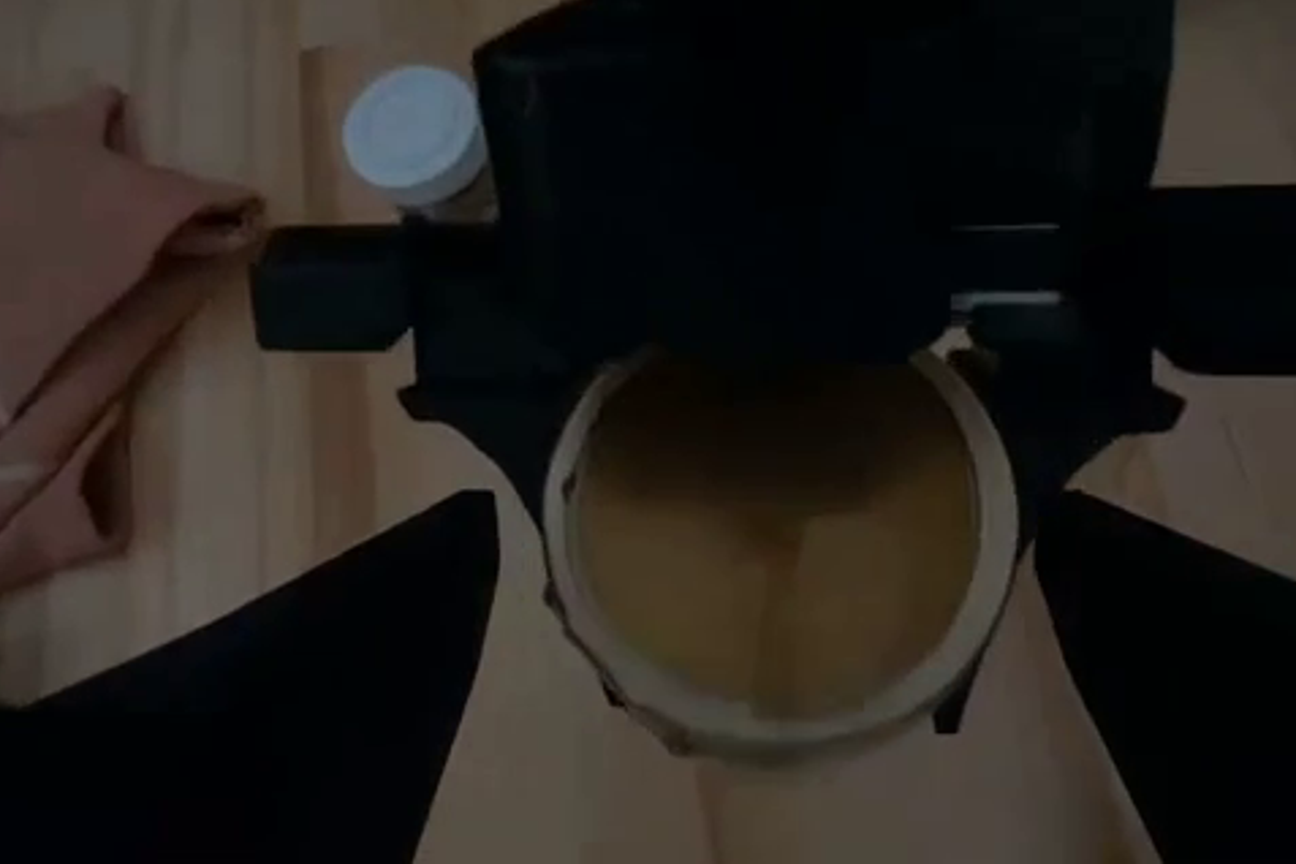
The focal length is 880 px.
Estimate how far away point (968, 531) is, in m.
0.108
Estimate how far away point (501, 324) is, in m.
0.149
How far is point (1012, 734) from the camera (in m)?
0.301
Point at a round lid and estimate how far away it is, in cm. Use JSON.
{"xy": [414, 139], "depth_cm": 27.6}
